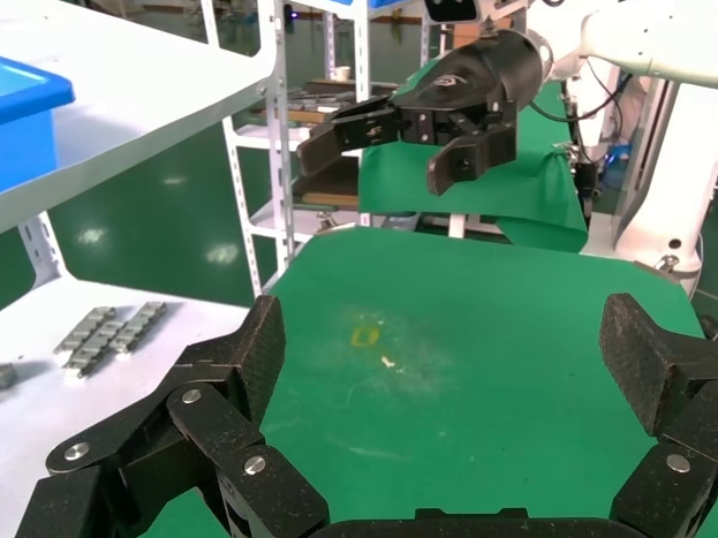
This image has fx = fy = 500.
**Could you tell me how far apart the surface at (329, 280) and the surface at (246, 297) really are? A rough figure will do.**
54 inches.

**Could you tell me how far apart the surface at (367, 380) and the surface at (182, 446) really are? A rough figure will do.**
19 inches.

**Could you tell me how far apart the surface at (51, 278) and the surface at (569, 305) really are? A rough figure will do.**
35 inches.

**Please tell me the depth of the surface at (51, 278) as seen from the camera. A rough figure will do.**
38 inches.

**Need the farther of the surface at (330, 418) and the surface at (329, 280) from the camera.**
The surface at (329, 280).

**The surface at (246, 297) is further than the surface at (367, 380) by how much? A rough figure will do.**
59 inches.

